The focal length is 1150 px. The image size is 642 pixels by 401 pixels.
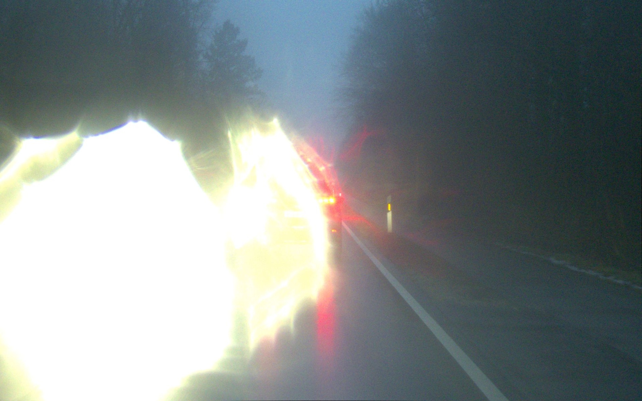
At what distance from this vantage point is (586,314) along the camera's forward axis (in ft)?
43.6

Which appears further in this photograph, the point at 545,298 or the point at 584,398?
the point at 545,298

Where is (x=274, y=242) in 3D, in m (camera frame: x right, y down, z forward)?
(-0.84, 0.86, 21.53)

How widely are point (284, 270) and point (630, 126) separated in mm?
11854

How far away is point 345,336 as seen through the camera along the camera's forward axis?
21.5 meters

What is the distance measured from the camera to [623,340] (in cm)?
1111

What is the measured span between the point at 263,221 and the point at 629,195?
12.1m

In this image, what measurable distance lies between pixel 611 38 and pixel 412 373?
24916 millimetres

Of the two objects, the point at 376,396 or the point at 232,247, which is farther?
the point at 232,247

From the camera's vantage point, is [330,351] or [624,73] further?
[624,73]

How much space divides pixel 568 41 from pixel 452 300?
25213 millimetres

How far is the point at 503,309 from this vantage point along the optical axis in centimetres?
1417

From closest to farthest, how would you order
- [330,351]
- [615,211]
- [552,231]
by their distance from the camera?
[330,351] < [615,211] < [552,231]

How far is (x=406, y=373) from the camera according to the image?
28.8 ft

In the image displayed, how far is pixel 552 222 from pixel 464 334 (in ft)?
99.0

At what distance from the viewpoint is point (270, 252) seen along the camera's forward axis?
2154cm

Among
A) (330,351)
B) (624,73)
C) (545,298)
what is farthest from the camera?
(624,73)

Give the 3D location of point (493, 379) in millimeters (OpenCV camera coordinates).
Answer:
(1314, 1366, 8624)

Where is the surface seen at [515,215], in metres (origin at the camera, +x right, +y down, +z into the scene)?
(8.12, 0.80, 47.44)

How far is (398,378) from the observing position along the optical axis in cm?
872

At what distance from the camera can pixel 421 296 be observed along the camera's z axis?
48.2ft

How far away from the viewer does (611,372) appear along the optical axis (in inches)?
357

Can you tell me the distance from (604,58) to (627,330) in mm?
20825
